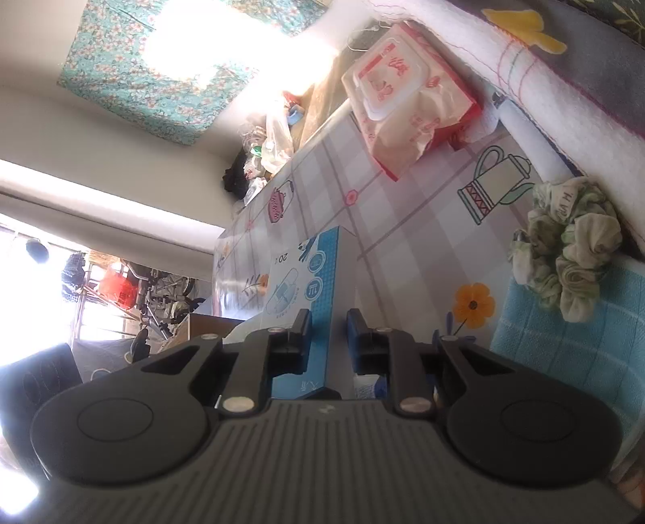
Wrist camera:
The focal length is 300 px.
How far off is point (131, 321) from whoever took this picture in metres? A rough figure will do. 2.28m
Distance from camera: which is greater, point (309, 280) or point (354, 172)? point (354, 172)
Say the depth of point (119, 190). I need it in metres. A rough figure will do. 1.31m
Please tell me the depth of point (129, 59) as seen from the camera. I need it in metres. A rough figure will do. 1.16m
